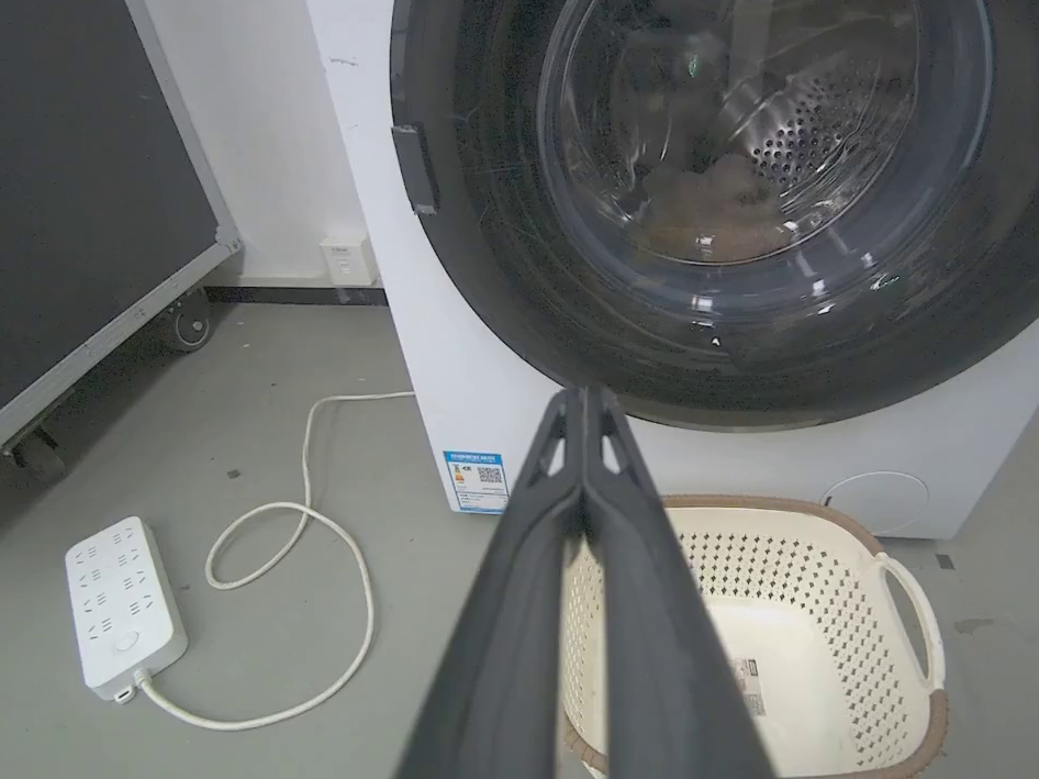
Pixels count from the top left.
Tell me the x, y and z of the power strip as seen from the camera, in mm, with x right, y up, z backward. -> (-514, -301, -577)
